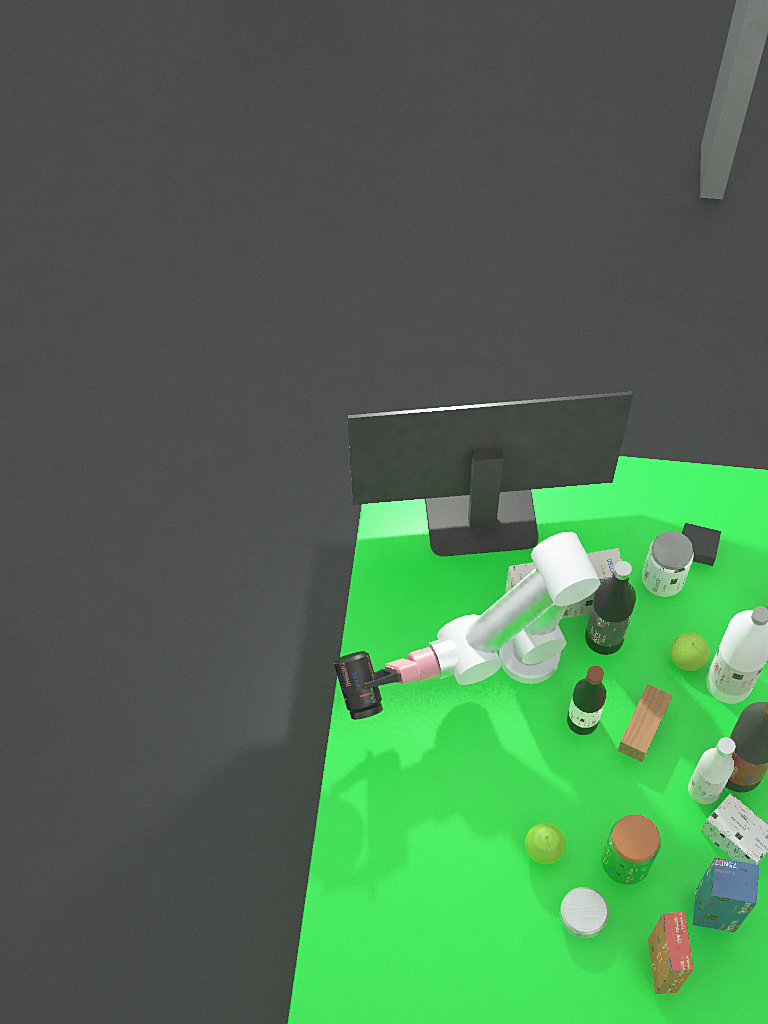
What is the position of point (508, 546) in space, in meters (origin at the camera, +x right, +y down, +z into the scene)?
(0.251, 0.069, 3.145)

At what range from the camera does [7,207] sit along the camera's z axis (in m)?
4.381

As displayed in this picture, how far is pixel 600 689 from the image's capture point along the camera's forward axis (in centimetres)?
281.8

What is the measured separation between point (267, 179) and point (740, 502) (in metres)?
1.860

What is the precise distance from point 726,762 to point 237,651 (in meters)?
1.372

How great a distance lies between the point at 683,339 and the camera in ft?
13.579

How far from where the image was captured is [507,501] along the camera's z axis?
3.195m

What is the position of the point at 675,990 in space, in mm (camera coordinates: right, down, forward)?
(506, 831, 2712)

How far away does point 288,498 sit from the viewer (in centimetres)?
392.2

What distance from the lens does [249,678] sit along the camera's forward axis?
368.9 centimetres

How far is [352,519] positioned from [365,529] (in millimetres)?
713

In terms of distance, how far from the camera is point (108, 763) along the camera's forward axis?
359.3 cm

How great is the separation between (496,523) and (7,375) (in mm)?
1593

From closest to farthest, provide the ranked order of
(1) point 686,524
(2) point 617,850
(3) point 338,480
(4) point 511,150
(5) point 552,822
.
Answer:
1. (2) point 617,850
2. (5) point 552,822
3. (1) point 686,524
4. (3) point 338,480
5. (4) point 511,150

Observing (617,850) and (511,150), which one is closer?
(617,850)

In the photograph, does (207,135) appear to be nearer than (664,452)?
No

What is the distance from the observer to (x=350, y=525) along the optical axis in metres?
3.883
